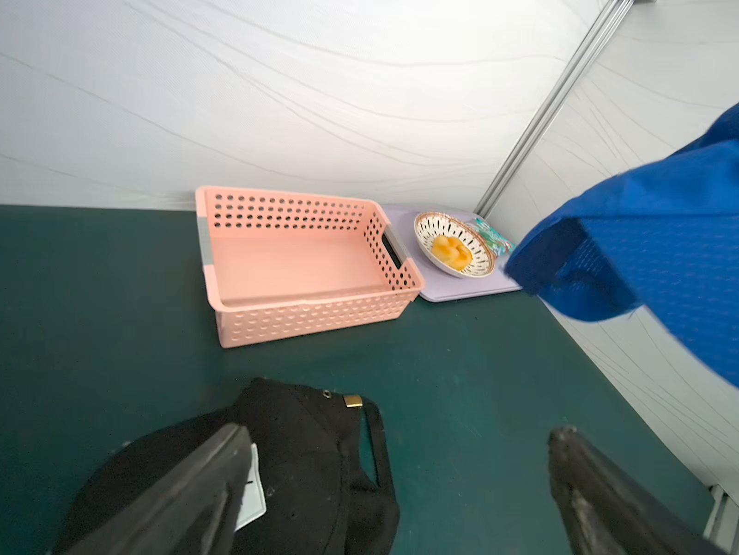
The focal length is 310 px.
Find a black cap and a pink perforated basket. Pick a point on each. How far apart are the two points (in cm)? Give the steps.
Black cap: pixel (305, 456), depth ≈ 26.3 cm
Pink perforated basket: pixel (295, 260), depth ≈ 50.2 cm
Offset in the image plane ≈ 18.3 cm
Depth offset = 50.2 − 26.3 = 23.9 cm
Distance = √(offset in the image plane² + depth offset²) = √(18.3² + 23.9²) = 30.1 cm
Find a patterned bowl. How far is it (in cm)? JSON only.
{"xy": [453, 244], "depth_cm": 67.3}
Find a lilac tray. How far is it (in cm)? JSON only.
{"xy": [469, 288], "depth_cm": 64.1}
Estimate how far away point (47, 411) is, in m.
0.274
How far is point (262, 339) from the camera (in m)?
0.382
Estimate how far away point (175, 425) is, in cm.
30.3
